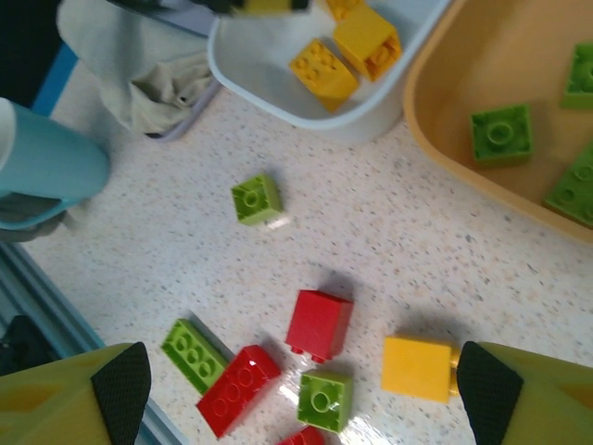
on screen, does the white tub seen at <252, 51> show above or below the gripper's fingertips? Above
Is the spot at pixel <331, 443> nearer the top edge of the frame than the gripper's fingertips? No
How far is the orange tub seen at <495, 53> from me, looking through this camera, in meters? 0.247 m
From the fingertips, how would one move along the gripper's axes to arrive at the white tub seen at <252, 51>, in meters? Left by 0.042 m, up by 0.070 m and forward by 0.282 m
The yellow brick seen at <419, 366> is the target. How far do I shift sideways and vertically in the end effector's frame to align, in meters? Right by 0.069 m and down by 0.093 m
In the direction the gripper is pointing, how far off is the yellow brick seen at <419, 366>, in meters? 0.084 m
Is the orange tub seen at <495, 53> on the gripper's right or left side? Right
